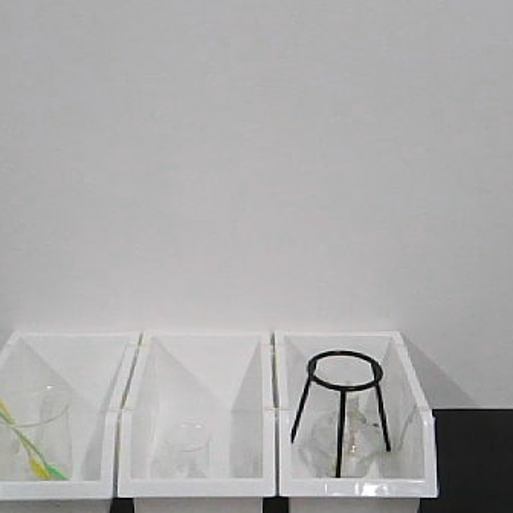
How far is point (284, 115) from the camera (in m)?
0.811
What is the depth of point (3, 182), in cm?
83.8
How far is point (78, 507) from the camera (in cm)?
75.3
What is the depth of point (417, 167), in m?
0.835
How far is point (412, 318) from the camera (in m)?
0.908
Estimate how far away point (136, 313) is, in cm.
90.5
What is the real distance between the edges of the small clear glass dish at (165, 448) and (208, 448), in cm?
5.0
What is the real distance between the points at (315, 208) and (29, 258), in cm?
33.5
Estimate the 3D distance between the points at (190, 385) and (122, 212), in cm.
23.0
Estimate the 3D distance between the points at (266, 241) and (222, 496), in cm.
29.9
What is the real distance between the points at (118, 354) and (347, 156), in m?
0.357
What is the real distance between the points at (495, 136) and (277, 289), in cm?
29.9
